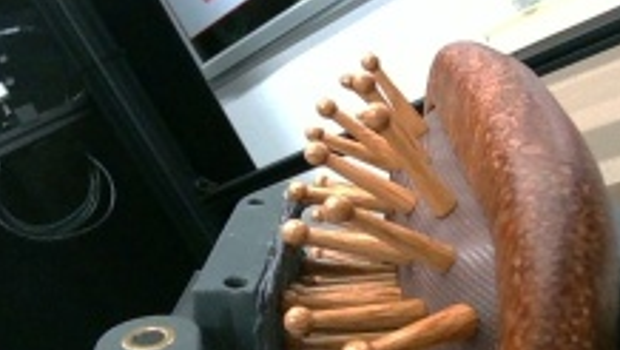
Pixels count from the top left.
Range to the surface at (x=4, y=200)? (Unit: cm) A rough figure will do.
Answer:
133 cm.
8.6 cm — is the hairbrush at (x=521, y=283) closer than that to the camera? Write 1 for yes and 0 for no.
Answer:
1
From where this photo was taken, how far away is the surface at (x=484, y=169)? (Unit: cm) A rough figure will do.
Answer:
8 cm.
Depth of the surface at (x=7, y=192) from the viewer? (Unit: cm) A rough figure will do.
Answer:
134 cm.
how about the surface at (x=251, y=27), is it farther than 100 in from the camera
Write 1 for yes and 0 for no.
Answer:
0
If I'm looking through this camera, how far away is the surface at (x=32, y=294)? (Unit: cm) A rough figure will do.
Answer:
131 cm.
